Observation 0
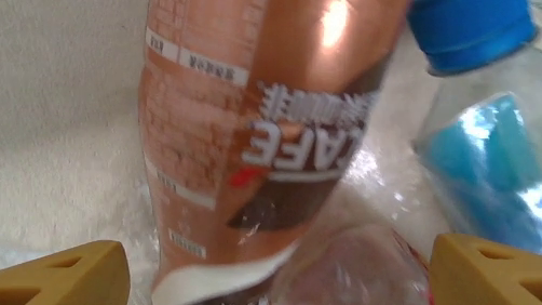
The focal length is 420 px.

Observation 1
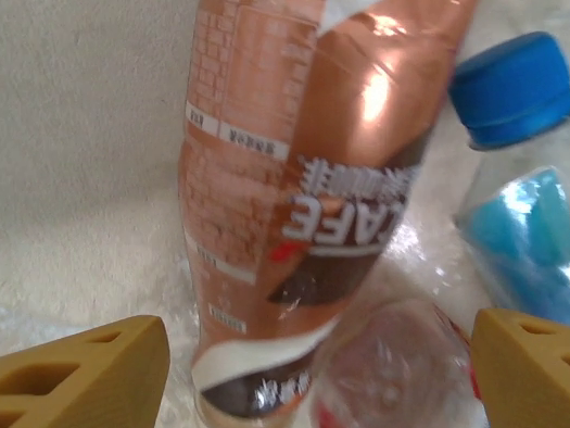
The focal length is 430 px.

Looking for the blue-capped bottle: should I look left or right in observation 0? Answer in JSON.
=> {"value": "right"}
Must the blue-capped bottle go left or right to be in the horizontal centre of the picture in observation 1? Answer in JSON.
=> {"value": "left"}
